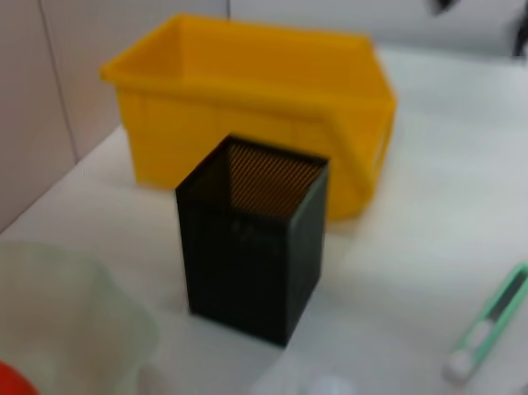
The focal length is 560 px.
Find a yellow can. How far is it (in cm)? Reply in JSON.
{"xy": [245, 91], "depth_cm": 40.0}
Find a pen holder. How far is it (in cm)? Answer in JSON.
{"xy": [254, 238], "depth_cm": 31.3}
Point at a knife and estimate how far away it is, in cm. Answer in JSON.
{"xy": [495, 321], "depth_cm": 36.7}
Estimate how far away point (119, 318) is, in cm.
33.0
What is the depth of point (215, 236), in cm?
32.6
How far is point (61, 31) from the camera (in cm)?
47.6
